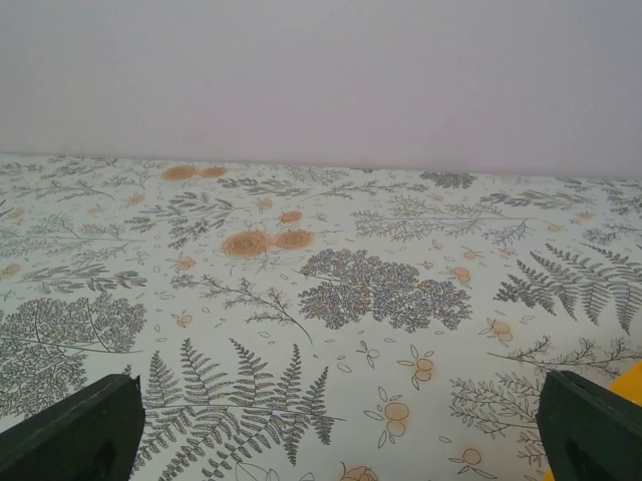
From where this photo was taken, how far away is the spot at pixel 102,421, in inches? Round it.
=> About 3 inches
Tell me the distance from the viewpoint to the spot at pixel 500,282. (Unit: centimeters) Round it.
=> About 31 centimeters
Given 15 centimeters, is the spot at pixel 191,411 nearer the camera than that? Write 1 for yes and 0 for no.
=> 0
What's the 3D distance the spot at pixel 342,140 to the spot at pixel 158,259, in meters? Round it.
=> About 0.23 meters
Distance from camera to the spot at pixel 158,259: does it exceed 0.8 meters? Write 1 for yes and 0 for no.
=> 0
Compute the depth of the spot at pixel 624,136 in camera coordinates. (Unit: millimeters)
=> About 412 millimeters
